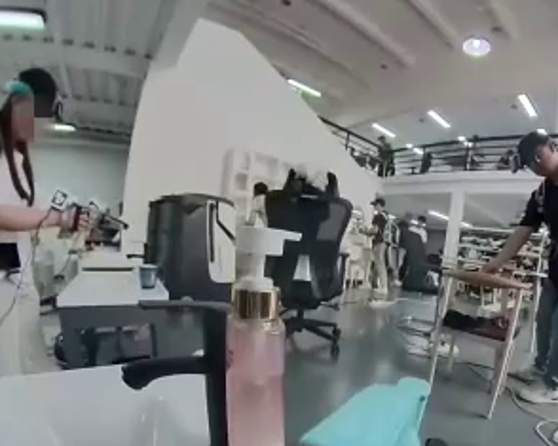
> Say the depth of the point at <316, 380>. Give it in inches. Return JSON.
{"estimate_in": 59.5}
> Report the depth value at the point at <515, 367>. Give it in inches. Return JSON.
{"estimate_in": 59.0}
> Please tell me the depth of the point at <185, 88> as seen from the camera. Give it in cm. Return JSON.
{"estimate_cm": 381.0}
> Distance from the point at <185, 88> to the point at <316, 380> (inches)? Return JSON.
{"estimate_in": 147.4}
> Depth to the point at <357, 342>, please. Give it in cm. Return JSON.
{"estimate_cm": 217.8}
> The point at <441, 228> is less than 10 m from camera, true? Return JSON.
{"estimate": true}
